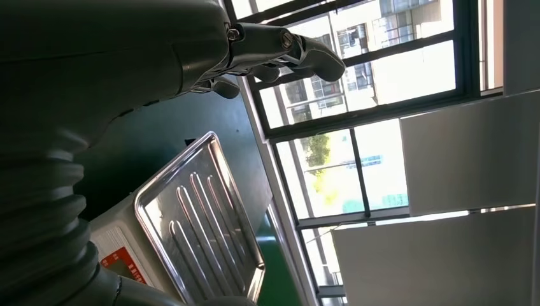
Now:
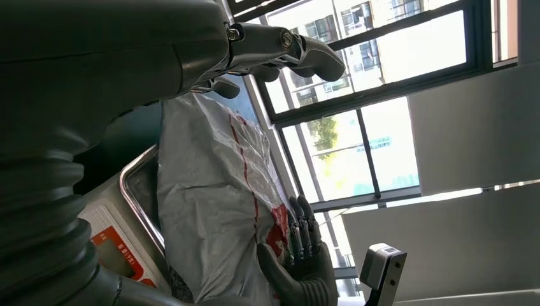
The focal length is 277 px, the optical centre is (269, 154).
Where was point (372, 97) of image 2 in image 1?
[365, 118]
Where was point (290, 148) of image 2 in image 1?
[282, 164]
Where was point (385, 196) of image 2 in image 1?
[375, 214]
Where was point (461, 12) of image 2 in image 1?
[451, 42]
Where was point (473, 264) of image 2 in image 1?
[459, 285]
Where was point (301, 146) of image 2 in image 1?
[294, 161]
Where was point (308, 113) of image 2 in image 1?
[302, 130]
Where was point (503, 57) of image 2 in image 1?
[490, 86]
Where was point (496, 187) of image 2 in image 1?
[482, 210]
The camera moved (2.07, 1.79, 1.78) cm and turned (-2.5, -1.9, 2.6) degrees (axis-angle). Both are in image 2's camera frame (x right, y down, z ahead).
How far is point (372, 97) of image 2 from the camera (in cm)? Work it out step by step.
In image 1: (365, 118)
Lens distortion: small
With the camera's turn undone = (365, 118) rotated by (2.5, 1.9, -2.6) degrees = (374, 100)
Parallax in y = 100 − 97 = 3 px, too small to triangulate
Depth ≈ 219.2 cm
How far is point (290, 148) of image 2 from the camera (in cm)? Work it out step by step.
In image 1: (282, 164)
Lens distortion: small
With the camera's turn undone = (282, 164) rotated by (2.5, 1.9, -2.6) degrees = (291, 151)
Parallax in y = 151 − 148 = 3 px, too small to triangulate
Depth ≈ 262.6 cm
